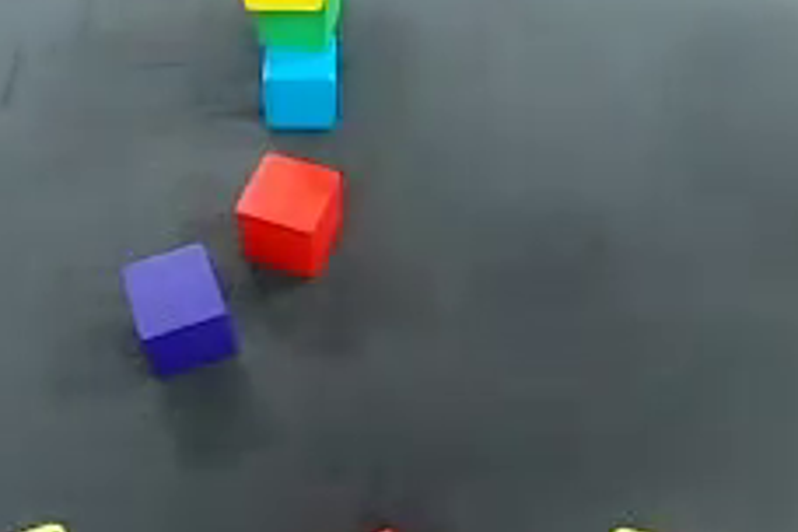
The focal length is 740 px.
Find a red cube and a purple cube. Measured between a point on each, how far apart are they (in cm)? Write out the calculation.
Red cube: at (288, 204), depth ≈ 26.4 cm
Purple cube: at (173, 288), depth ≈ 24.5 cm
Offset in the image plane ≈ 4.8 cm
Depth offset = 26.4 - 24.5 = 1.9 cm
Straight-line distance = sqrt(offset in the image plane^2 + depth offset^2) = sqrt(4.8^2 + 1.9^2) = 5.2 cm
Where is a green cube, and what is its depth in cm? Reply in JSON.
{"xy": [288, 29], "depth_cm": 29.2}
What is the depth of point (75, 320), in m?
0.271
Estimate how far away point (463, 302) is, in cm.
27.8
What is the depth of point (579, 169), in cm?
31.3
